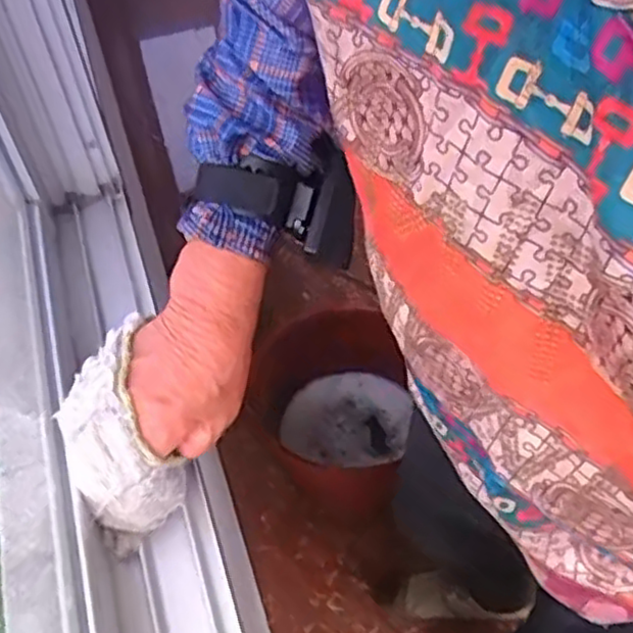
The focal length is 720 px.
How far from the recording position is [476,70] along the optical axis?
0.683ft

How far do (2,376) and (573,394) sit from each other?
1.608 ft

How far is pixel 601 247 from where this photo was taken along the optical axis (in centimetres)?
20.0

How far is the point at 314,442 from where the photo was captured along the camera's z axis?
1.266m

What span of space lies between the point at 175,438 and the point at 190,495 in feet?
0.196

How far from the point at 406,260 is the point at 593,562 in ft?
0.641

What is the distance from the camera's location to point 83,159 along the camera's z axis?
699mm

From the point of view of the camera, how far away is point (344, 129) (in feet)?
0.872

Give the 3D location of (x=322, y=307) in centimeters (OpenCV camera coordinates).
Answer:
(1.0, -1.6, 131.8)

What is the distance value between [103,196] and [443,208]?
533 millimetres

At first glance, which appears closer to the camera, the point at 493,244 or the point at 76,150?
the point at 493,244

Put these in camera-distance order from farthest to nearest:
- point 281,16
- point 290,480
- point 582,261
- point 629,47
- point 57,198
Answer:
point 290,480 > point 57,198 > point 281,16 > point 582,261 > point 629,47

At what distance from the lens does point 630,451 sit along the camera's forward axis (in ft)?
0.774

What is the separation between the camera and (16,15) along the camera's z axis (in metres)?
0.594

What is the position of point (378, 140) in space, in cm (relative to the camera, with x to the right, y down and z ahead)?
(2.2, -6.2, 25.6)

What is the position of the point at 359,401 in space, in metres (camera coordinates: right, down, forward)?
(0.080, 0.158, 1.337)

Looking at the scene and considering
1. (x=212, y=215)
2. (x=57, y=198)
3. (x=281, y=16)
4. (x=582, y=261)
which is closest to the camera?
(x=582, y=261)

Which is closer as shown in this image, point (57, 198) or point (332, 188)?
point (332, 188)

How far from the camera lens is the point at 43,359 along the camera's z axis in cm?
50.9

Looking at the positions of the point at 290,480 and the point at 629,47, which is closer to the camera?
the point at 629,47

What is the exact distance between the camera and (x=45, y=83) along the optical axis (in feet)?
2.134

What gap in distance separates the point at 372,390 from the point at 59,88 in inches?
33.24

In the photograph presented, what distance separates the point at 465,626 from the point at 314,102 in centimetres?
101.6
